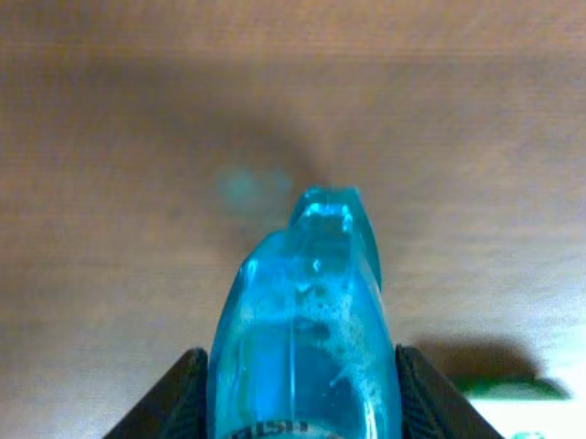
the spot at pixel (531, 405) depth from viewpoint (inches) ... 8.3
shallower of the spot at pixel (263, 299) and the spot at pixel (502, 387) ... spot at pixel (263, 299)
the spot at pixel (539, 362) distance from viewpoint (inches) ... 9.3
